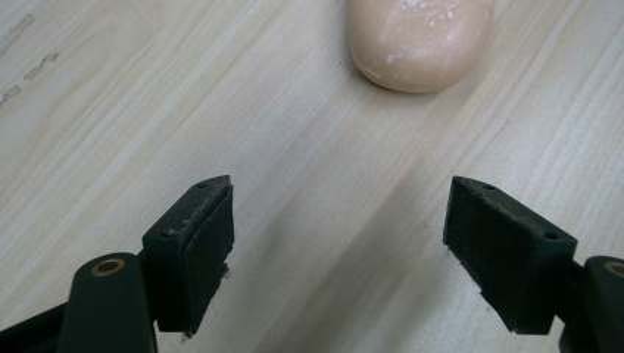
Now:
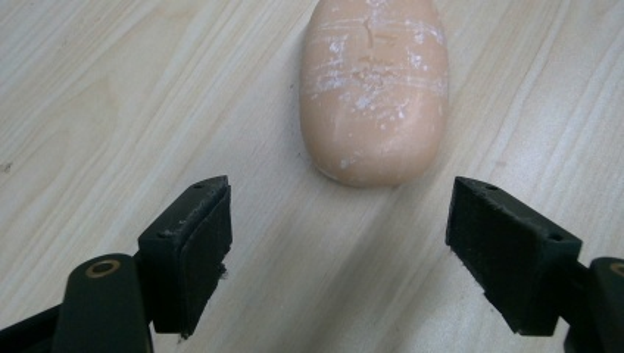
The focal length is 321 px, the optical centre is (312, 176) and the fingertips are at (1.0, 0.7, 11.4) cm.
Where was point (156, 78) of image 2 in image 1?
out of view
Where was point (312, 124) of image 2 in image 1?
[362, 23]
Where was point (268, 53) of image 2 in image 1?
out of view
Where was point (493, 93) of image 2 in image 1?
[532, 21]
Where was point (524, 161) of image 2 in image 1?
[557, 86]
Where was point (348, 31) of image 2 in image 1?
out of view
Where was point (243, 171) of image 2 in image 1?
[285, 74]
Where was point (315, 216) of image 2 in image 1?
[351, 120]
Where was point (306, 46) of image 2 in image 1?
out of view
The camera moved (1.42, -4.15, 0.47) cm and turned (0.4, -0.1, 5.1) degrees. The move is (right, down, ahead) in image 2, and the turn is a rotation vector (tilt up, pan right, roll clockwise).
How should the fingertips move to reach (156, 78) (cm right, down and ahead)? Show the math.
In image 1: out of view, so can't triangulate
Estimated depth ≈ 15.3 cm
Right of the camera = (x − centre x) × depth ÷ focal length = (156 − 312) × 15.3 ÷ 321 = -7.4 cm
Down from the camera = (y − centre y) × depth ÷ focal length = (78 − 176) × 15.3 ÷ 321 = -4.7 cm
From the fingertips = (right, down, depth) − fingertips = (-7.4, -4.7, 15.3) − (1.0, 0.7, 11.4) = (-8.4, -5.4, 3.9) cm
Between the fingers? no
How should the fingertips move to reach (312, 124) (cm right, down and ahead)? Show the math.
In image 1: (362, 23)
Lens distortion: small
Without the rotation = (362, 23) rotated by (-0.4, 0.1, -5.1) degrees = (349, 22)
Disparity in y = 22 − 124 = -102 px
Pixels from centre = 22 − 176 = -154 px
Depth = (focal length × move down − pixels from centre × move ahead) ÷ disparity = (321 × (-4.15) − (-154) × 0.47) ÷ (-102) = (-1332.15 − (-72.38)) ÷ (-102) = -1259.77 ÷ (-102) = 12.4 cm
Right of the camera = (x − centre x) × depth ÷ focal length = (312 − 312) × 12.4 ÷ 321 = 0.0 cm
Down from the camera = (y − centre y) × depth ÷ focal length = (124 − 176) × 12.4 ÷ 321 = -2.0 cm
From the fingertips = (right, down, depth) − fingertips = (0.0, -2.0, 12.4) − (1.0, 0.7, 11.4) = (-1.0, -2.7, 1.0) cm
Between the fingers? no
